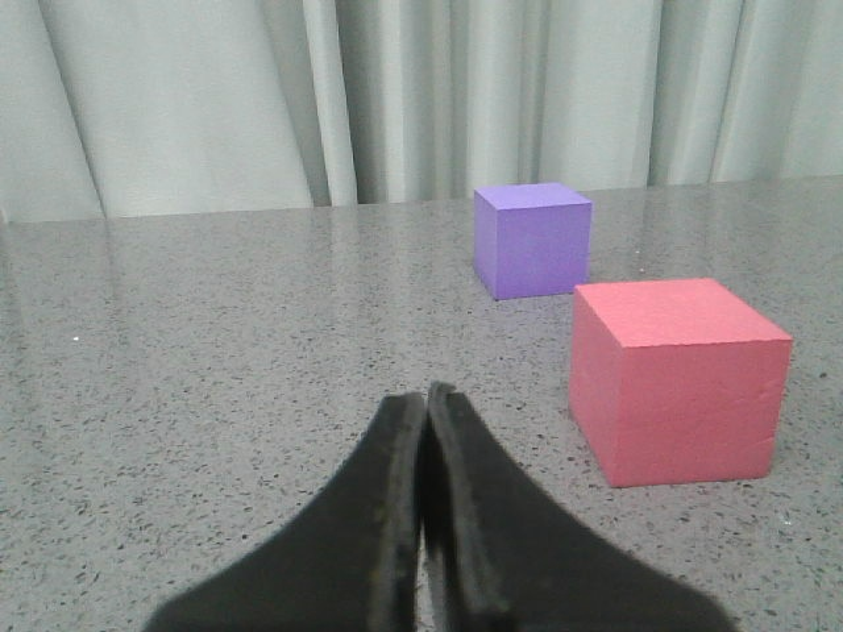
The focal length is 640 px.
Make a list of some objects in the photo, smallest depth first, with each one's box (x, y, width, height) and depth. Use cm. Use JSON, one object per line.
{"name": "red cube", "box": [569, 279, 223, 208], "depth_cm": 22.6}
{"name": "purple cube", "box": [474, 183, 119, 116], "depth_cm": 39.9}
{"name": "white curtain", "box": [0, 0, 843, 221], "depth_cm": 59.6}

